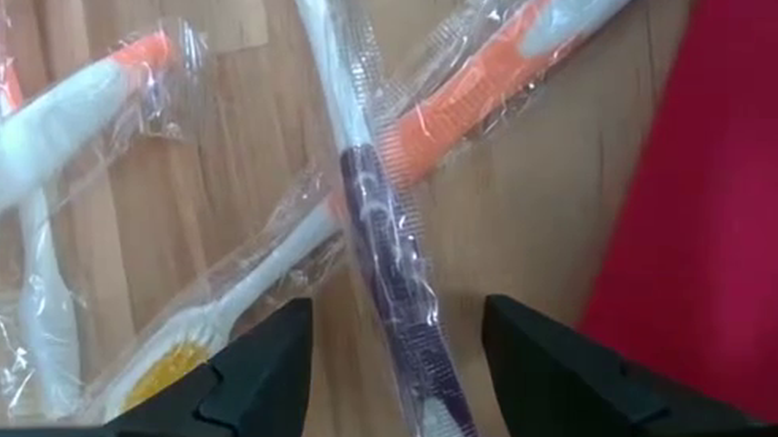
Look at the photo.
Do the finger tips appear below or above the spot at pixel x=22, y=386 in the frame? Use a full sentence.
The finger tips appear above the spot at pixel x=22, y=386 in the frame.
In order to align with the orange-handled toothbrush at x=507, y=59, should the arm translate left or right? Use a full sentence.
The side of the gripper that the orange-handled toothbrush at x=507, y=59 is on is the right.
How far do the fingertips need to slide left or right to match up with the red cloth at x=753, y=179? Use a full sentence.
To line the gripper up with the red cloth at x=753, y=179, it needs to move 6.0 centimetres to the right.
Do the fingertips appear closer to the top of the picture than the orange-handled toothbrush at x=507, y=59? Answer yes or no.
No.
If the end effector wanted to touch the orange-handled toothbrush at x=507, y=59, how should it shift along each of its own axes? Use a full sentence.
The gripper should go 1.9 centimetres to the right, 5.1 centimetres up and 1.0 centimetres forward.
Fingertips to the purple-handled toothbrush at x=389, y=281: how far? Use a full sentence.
The gap from the gripper tips to the purple-handled toothbrush at x=389, y=281 is around 1.4 centimetres.
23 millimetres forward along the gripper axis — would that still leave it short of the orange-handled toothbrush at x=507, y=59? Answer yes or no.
No.
